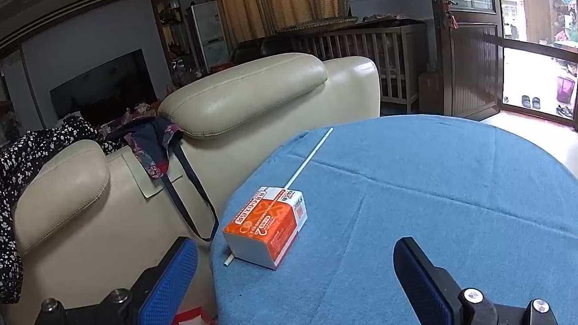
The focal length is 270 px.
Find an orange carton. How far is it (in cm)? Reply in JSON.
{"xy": [266, 232], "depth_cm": 40.5}
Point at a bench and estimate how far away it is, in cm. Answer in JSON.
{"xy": [448, 199], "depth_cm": 47.7}
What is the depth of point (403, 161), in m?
0.629
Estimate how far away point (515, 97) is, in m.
2.198
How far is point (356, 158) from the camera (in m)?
0.684
